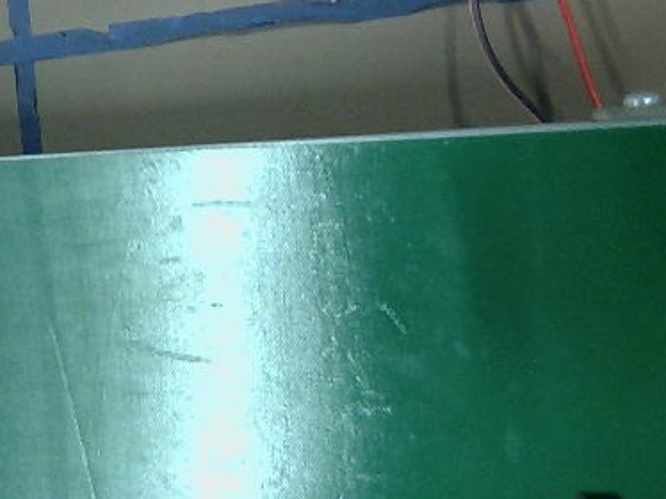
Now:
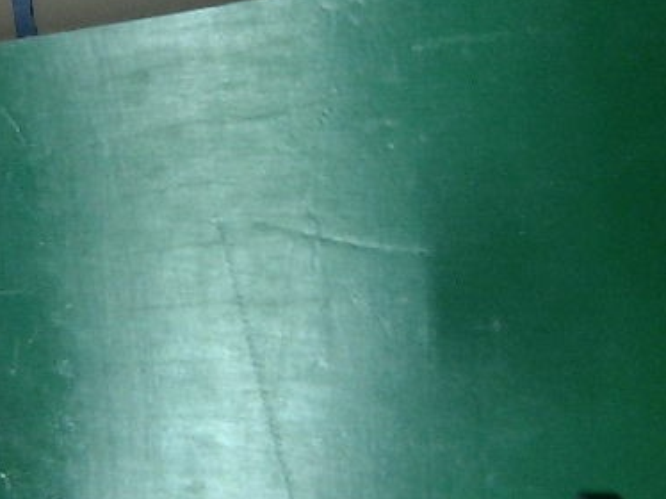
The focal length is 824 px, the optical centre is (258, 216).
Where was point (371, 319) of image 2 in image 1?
[350, 436]
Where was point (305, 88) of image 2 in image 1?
[296, 225]
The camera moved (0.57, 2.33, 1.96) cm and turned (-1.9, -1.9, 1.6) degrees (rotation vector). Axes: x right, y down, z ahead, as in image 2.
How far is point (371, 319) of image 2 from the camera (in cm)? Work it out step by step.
Match in image 1: (350, 436)
Lens distortion: small
With the camera's turn undone = (350, 436) rotated by (1.9, 1.9, -1.6) degrees = (383, 405)
Disparity in y = 405 - 319 = 86 px
Pixels from centre = 405 - 216 = 189 px
Depth = (focal length * move down - pixels from centre * move ahead) / disparity = (824 * 2.33 - 189 * 1.96) / 86 = (1919.92 - 370.44) / 86 = 1549.48 / 86 = 18.0 cm
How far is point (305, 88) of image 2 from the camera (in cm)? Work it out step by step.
Match in image 1: (296, 225)
Lens distortion: small
With the camera's turn undone = (296, 225) rotated by (1.9, 1.9, -1.6) degrees = (323, 196)
Disparity in y = 196 - 88 = 108 px
Pixels from centre = 196 - 216 = -20 px
Depth = (focal length * move down - pixels from centre * move ahead) / disparity = (824 * 2.33 - (-20) * 1.96) / 108 = (1919.92 - (-39.2)) / 108 = 1959.12 / 108 = 18.1 cm
